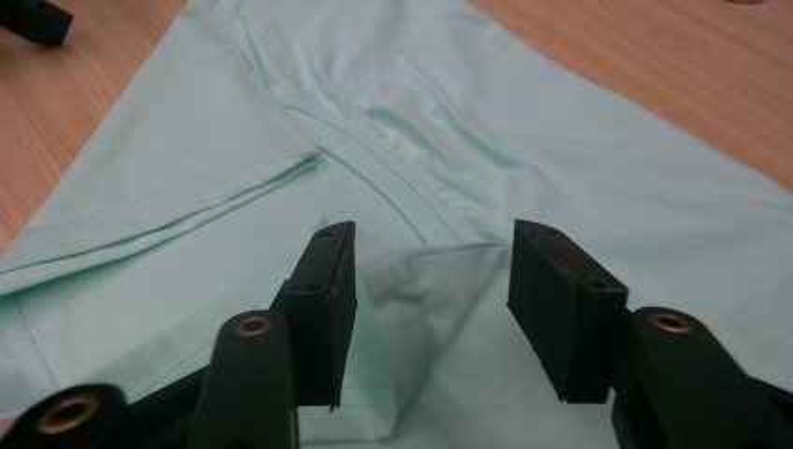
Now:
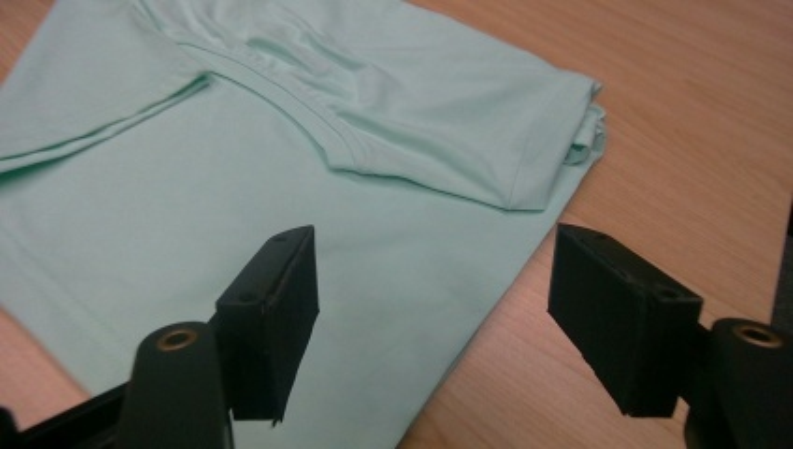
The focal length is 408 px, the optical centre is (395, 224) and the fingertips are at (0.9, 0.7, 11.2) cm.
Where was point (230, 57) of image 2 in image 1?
[346, 130]
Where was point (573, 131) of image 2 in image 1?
out of view
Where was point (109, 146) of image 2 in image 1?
[185, 243]
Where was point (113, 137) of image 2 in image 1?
[192, 231]
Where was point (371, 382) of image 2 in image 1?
out of view
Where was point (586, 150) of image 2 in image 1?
out of view
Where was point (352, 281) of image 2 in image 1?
out of view
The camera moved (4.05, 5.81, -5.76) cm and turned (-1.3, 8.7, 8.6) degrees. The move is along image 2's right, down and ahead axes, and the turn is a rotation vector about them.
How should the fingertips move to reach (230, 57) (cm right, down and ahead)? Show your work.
Same point in image 1: (346, 130)
Lens distortion: small
With the camera's turn undone = (346, 130) rotated by (1.3, -8.7, -8.6) degrees = (266, 130)
Disparity in y = 130 - 57 = 73 px
Pixels from centre = 130 - 224 = -94 px
Depth = (focal length · move down - pixels from centre · move ahead) / disparity = (408 · 5.81 - (-94) · (-5.76)) / 73 = (2370.48 - 541.44) / 73 = 1829.04 / 73 = 25.1 cm
Right of the camera = (x - centre x) · depth / focal length = (230 - 395) · 25.1 / 408 = -10.2 cm
Down from the camera = (y - centre y) · depth / focal length = (57 - 224) · 25.1 / 408 = -10.3 cm
From the fingertips = (right, down, depth) - fingertips = (-10.2, -10.3, 25.1) - (0.9, 0.7, 11.2) = (-11.1, -11.0, 13.9) cm
Between the fingers? no
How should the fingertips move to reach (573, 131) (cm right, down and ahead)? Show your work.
Same point in image 1: out of view, so can't triangulate
Depth ≈ 22.4 cm
Right of the camera = (x - centre x) · depth / focal length = (573 - 395) · 22.4 / 408 = 9.8 cm
Down from the camera = (y - centre y) · depth / focal length = (131 - 224) · 22.4 / 408 = -5.1 cm
From the fingertips = (right, down, depth) - fingertips = (9.8, -5.1, 22.4) - (0.9, 0.7, 11.2) = (8.9, -5.8, 11.2) cm
Between the fingers? no
